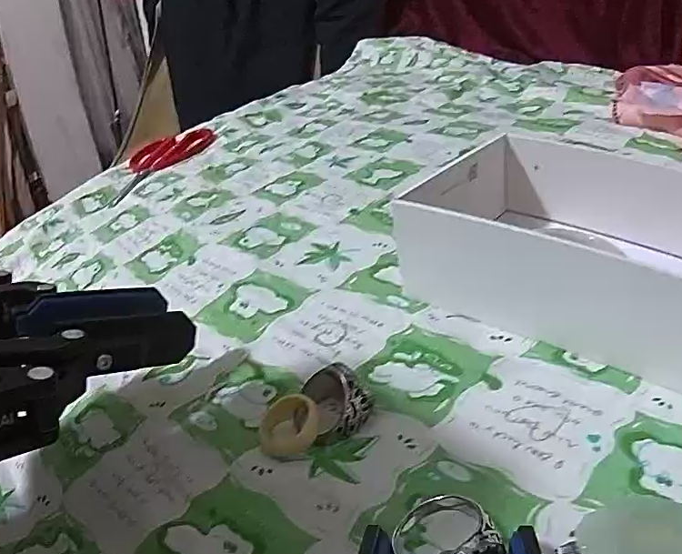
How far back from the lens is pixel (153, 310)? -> Around 0.202 meters.
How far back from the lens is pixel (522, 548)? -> Around 0.095 meters.
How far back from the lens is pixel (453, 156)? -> Around 0.377 meters.
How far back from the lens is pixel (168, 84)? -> Around 1.089 meters.
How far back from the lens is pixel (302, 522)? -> Around 0.151 meters.
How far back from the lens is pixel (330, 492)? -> Around 0.159 meters.
